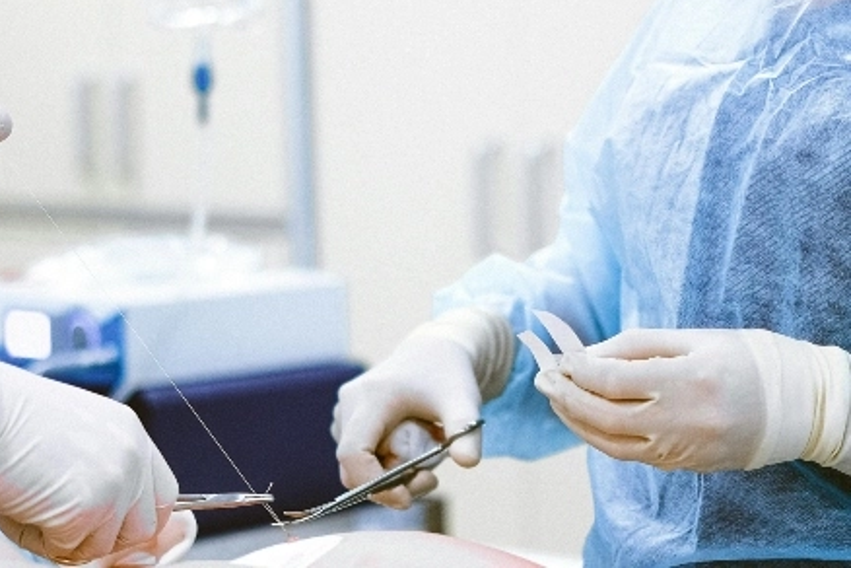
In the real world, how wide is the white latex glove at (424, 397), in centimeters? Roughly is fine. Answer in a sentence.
A grasp on the white latex glove at (424, 397) requires a jaw opening of about 9 cm.

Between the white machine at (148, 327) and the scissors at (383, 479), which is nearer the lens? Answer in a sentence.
Of the two, the scissors at (383, 479) and the white machine at (148, 327), the one nearest the camera is the scissors.

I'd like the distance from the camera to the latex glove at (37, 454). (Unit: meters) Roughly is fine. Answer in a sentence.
The camera sees the latex glove at (37, 454) at a depth of 1.40 m.

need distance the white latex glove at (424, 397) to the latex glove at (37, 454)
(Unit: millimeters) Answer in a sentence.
The 3D distance between the white latex glove at (424, 397) and the latex glove at (37, 454) comes to 301 mm.

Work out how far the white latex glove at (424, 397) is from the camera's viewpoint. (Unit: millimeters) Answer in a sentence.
The white latex glove at (424, 397) sits 1588 mm from the camera.

